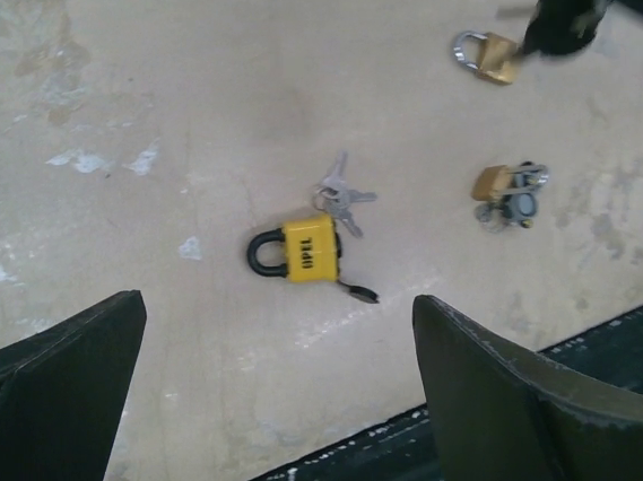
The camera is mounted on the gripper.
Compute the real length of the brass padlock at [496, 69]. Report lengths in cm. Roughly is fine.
My estimate is 6 cm.
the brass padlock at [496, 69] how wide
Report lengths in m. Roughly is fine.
0.04 m
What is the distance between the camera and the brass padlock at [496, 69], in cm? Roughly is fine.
The depth is 40 cm.
